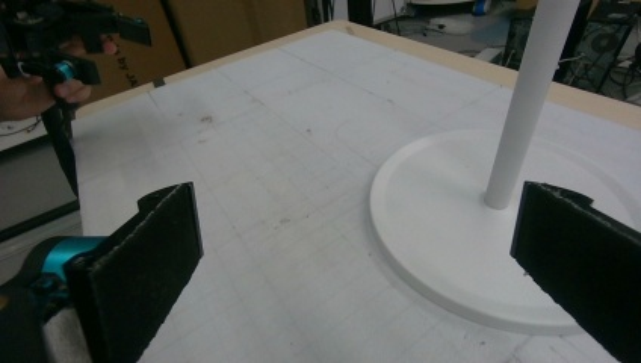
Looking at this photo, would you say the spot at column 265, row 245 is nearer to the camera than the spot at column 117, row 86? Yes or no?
yes
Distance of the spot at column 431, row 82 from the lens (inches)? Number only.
17.4
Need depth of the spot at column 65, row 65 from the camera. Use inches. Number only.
12.0
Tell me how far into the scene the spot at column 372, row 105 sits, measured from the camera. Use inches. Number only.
16.5
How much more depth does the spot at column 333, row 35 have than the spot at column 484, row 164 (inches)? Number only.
13.7
